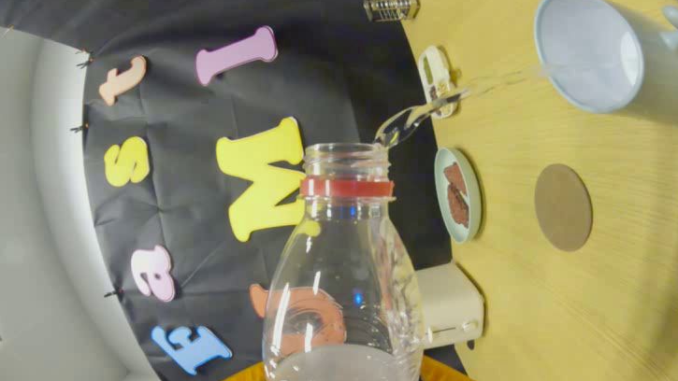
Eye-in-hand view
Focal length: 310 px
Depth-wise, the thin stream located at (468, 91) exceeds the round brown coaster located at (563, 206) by 0.21 meters.
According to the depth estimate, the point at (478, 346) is 0.51 meters from the camera.
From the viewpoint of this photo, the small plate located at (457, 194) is 0.57 meters away.
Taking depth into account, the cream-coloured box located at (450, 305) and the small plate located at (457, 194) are 0.25 meters apart.
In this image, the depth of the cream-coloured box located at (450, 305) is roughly 0.47 meters.
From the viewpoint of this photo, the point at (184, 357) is 0.98 meters away.
